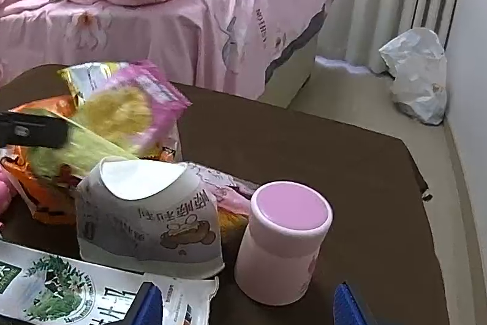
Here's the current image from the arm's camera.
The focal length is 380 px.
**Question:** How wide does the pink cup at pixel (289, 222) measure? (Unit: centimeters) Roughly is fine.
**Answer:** approximately 5 centimeters

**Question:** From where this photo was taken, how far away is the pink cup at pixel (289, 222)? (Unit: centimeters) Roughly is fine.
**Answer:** approximately 21 centimeters

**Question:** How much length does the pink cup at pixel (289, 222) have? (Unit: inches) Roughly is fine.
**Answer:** approximately 3 inches

